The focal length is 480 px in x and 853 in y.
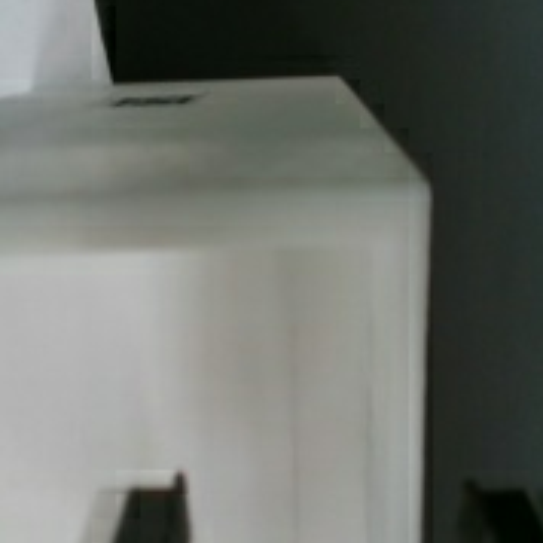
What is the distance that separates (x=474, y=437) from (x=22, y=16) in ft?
0.651

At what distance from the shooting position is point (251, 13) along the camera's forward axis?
178 mm

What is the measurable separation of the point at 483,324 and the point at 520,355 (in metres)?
0.017

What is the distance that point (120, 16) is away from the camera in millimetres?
181

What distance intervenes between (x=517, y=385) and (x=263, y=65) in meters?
0.125

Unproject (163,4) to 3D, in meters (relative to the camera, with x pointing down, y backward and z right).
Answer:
(-0.055, -0.179, -0.040)

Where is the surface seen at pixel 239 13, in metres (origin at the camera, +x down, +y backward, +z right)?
(-0.054, -0.178, -0.012)

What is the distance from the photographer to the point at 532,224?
184mm

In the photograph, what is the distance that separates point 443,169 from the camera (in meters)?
0.182

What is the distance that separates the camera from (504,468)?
19.8cm

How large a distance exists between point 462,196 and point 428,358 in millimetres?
39

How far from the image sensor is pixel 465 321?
0.624 feet

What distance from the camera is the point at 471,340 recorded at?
0.191 meters

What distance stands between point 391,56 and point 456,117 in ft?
0.091

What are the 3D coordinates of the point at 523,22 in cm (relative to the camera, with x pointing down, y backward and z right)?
(-5.2, -17.4, 9.3)

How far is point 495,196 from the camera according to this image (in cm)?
18.3

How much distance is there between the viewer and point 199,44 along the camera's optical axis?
0.181 m

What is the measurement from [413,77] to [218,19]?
0.242 ft
